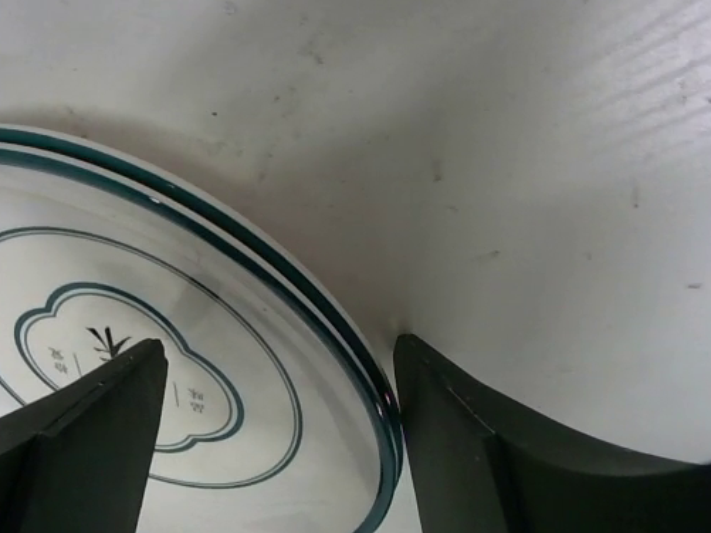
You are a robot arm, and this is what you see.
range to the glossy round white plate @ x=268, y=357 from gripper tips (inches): 0.3
